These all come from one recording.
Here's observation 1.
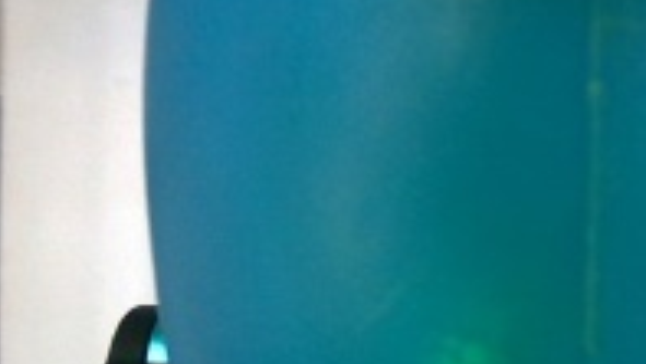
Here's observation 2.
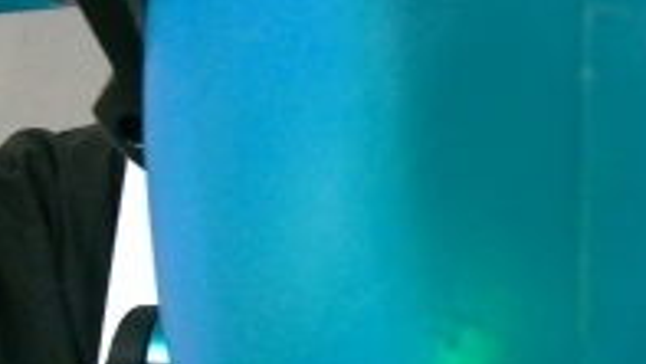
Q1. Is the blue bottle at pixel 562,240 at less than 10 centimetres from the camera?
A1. Yes

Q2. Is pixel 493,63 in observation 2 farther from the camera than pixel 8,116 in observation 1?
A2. No

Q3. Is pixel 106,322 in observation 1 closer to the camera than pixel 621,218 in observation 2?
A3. No

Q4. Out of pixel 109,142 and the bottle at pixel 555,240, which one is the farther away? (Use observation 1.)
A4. Pixel 109,142

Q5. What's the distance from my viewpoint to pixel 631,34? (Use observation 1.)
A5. 4.7 centimetres

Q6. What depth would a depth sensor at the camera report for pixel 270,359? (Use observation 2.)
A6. 5.8 centimetres

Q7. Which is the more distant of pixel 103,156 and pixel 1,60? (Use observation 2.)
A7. Pixel 1,60

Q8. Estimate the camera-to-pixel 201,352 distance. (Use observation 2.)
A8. 6.3 centimetres

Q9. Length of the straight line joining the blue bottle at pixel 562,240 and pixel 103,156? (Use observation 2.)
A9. 40.6 centimetres

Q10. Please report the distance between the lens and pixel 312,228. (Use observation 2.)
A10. 5.4 centimetres

